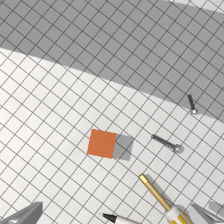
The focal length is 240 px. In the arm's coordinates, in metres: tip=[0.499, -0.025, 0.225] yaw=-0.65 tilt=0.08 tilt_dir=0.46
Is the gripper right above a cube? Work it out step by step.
Cube: at (101, 143)
Spot straight below the gripper: (111, 163)
Error right in the picture ≈ -0.013 m
Error up in the picture ≈ 0.027 m
Picture right, in the arm's axes = (cos(yaw), sin(yaw)) = (cos(-0.65), sin(-0.65)) = (0.796, -0.605)
Picture up, in the arm's axes = (-sin(yaw), cos(yaw)) = (0.605, 0.796)
Move = error right × picture right + error up × picture up = -0.013 × (0.796, -0.605) + 0.027 × (0.605, 0.796) = (0.006, 0.029) m
Goal = tip + move = (0.499, -0.025) + (0.006, 0.029) = (0.505, 0.004) m
Distance to move = √(0.006² + 0.029²) = 0.030 m
Lined up (within 0.02 m)? 0.030 ≥ 0.02, so no
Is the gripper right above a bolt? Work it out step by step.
Bolt: at (166, 143)
Spot straight below the gripper: (111, 163)
Error right in the picture ≈ 0.069 m
Error up in the picture ≈ 0.026 m
Picture right, in the arm's axes = (cos(yaw), sin(yaw)) = (cos(-0.65), sin(-0.65)) = (0.796, -0.605)
Picture up, in the arm's axes = (-sin(yaw), cos(yaw)) = (0.605, 0.796)
Move = error right × picture right + error up × picture up = 0.069 × (0.796, -0.605) + 0.026 × (0.605, 0.796) = (0.071, -0.021) m
Goal = tip + move = (0.499, -0.025) + (0.071, -0.021) = (0.570, -0.046) m
Distance to move = √(0.071² + (-0.021)²) = 0.074 m
Lined up (within 0.02 m)? 0.074 ≥ 0.02, so no
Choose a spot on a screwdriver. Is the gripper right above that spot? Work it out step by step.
Screwdriver: at (170, 210)
Spot straight below the gripper: (111, 163)
Error right in the picture ≈ 0.071 m
Error up in the picture ≈ -0.053 m
Picture right, in the arm's axes = (cos(yaw), sin(yaw)) = (cos(-0.65), sin(-0.65)) = (0.796, -0.605)
Picture up, in the arm's axes = (-sin(yaw), cos(yaw)) = (0.605, 0.796)
Move = error right × picture right + error up × picture up = 0.071 × (0.796, -0.605) + (-0.053) × (0.605, 0.796) = (0.024, -0.085) m
Goal = tip + move = (0.499, -0.025) + (0.024, -0.085) = (0.523, -0.110) m
Distance to move = √(0.024² + (-0.085)²) = 0.088 m
Lined up (within 0.02 m)? 0.088 ≥ 0.02, so no
